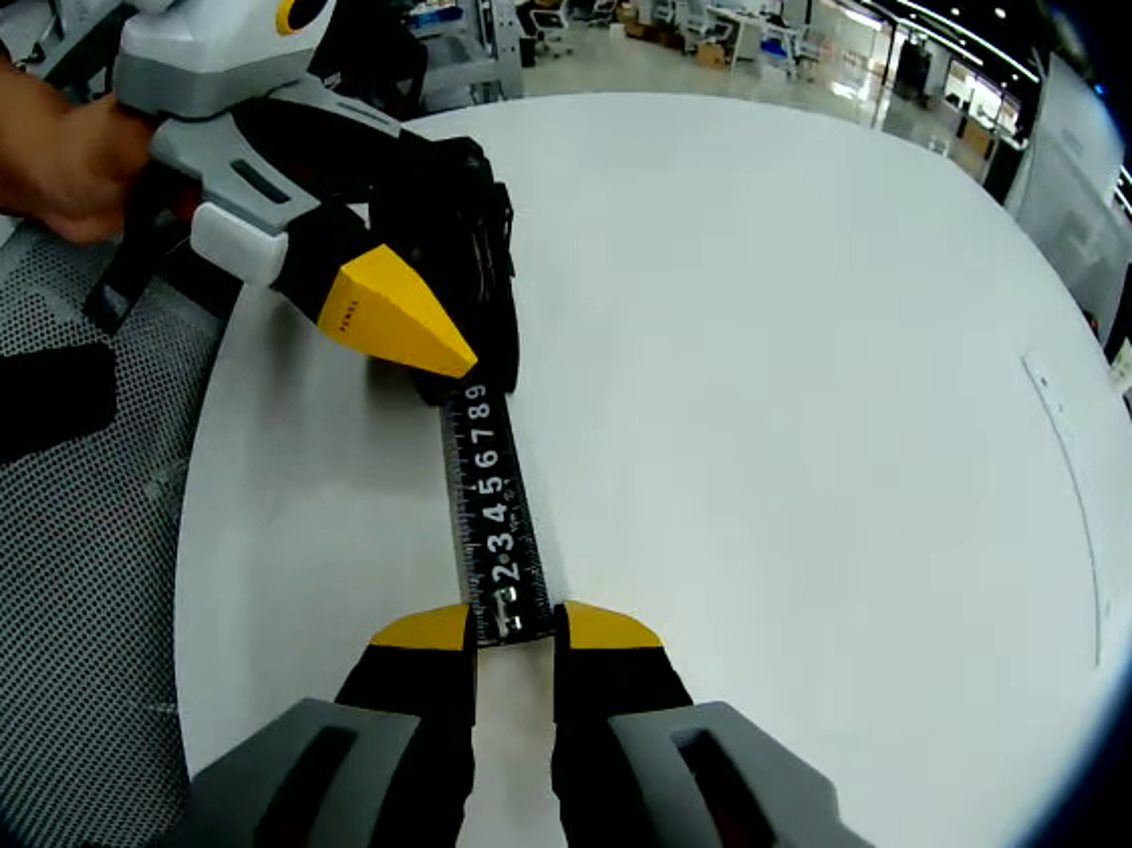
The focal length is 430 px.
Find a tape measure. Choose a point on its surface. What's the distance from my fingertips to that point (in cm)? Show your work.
Where the fingertips would meet: pixel (531, 588), depth ≈ 12.5 cm
Tape measure: pixel (500, 564), depth ≈ 11.3 cm
Ahead = object depth - fingertip depth = 11.3 - 12.5 = -1.2 cm
Right of the fingertips ≈ -0.9 cm
Down from the fingertips ≈ -1.3 cm
Total distance = √(ahead² + right² + down²) = √((-1.2)² + (-0.9)² + (-1.3)²) = 2.0 cm
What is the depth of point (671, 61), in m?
2.824
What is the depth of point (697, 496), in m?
0.144
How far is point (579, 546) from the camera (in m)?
0.139
